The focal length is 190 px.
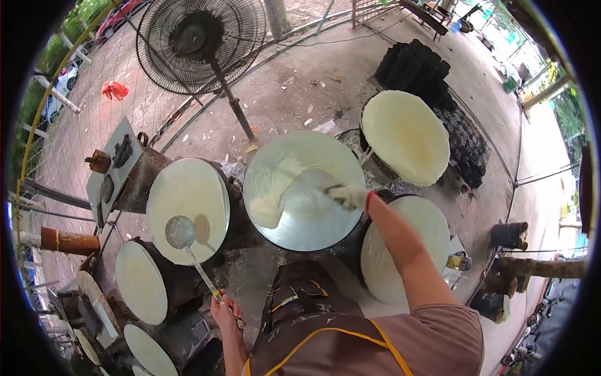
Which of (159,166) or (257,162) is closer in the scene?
(257,162)

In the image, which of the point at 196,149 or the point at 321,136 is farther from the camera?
the point at 196,149

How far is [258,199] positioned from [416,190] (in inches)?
57.07

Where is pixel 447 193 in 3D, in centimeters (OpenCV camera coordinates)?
(145.0, 2.2, 152.2)

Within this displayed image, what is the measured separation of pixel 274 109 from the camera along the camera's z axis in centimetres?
156.4

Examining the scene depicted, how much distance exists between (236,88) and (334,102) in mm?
972

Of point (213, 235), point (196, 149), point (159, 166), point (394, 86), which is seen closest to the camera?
point (213, 235)

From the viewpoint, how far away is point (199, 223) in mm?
582

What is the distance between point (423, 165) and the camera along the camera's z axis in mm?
576

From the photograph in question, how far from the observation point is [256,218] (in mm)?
573

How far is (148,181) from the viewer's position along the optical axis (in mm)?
677

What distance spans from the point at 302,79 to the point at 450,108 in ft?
5.277

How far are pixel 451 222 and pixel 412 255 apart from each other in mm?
1689

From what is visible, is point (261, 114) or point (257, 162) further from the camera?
point (261, 114)

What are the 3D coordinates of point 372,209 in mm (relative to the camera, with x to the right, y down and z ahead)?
(182, 49, 476)

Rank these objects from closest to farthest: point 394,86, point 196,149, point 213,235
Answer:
point 213,235
point 394,86
point 196,149

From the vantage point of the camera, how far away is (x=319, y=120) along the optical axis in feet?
5.091

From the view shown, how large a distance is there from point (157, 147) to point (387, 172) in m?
2.116

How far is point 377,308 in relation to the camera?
523 millimetres

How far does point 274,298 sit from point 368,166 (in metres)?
0.727

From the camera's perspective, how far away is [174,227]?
45.7cm

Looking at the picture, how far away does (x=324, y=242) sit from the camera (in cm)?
57.5

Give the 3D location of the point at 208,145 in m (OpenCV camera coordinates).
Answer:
(-0.820, -0.400, 1.515)
